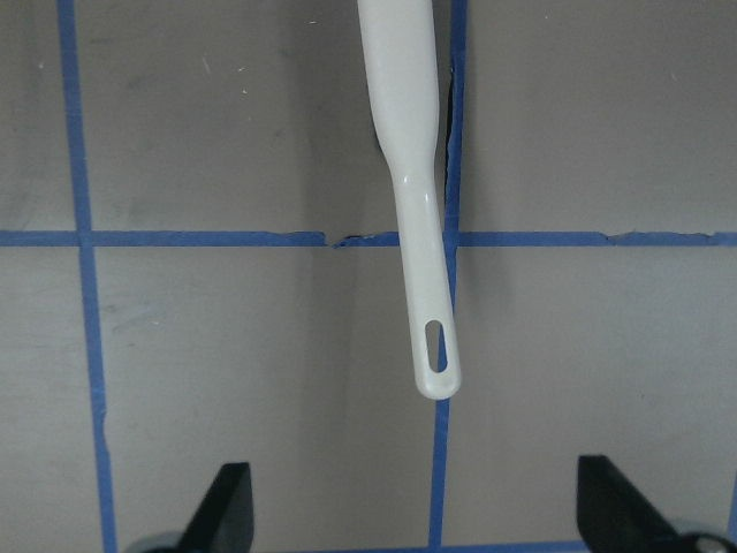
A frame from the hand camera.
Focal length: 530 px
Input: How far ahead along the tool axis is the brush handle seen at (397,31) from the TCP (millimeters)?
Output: 141 mm
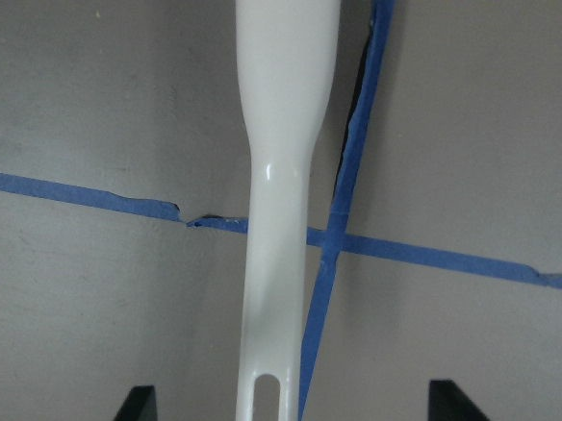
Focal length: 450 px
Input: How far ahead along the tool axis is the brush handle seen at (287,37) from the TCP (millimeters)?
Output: 17 mm
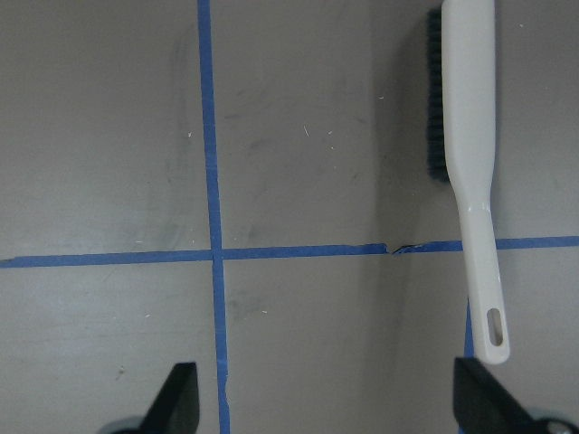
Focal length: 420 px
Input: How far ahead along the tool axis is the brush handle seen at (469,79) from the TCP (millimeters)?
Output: 167 mm
